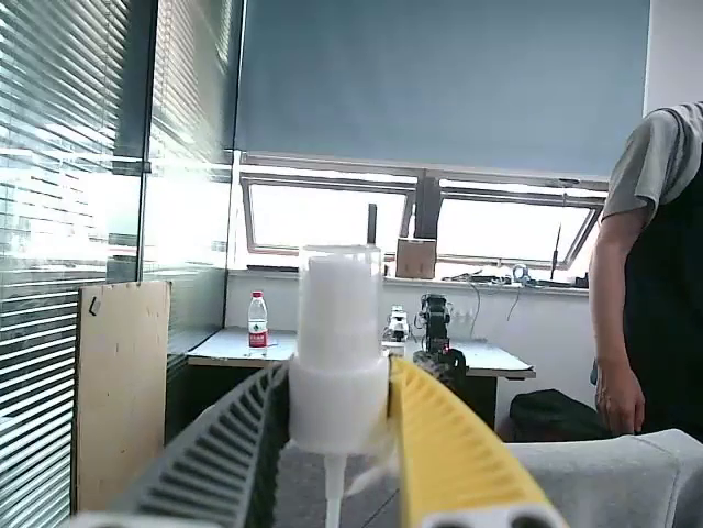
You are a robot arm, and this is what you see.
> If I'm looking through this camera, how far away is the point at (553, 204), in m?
Around 1.884 m
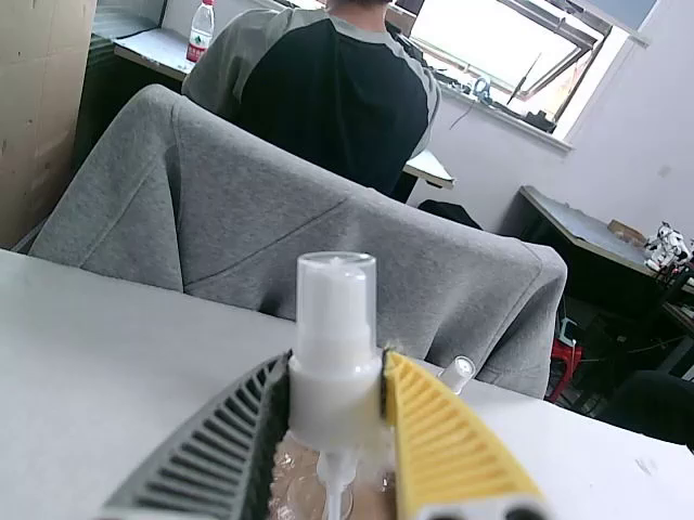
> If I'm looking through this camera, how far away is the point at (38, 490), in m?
Around 0.320 m
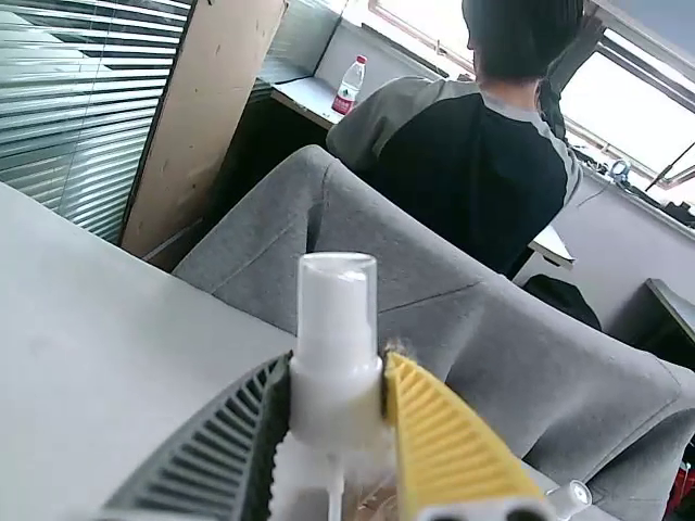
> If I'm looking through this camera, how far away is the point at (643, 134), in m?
Around 1.850 m
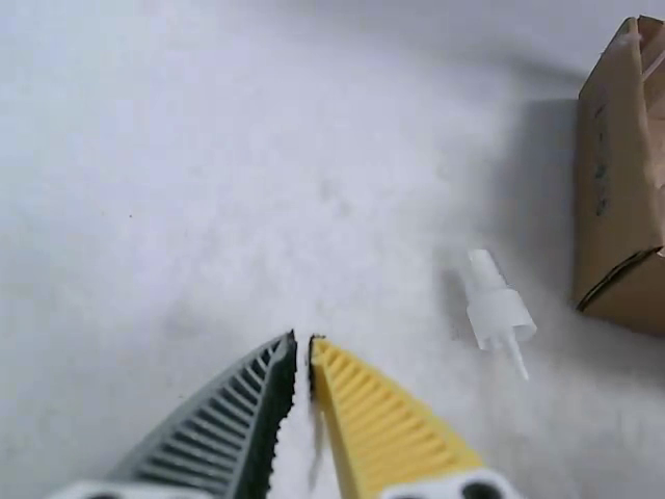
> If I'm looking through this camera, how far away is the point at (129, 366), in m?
Around 0.174 m
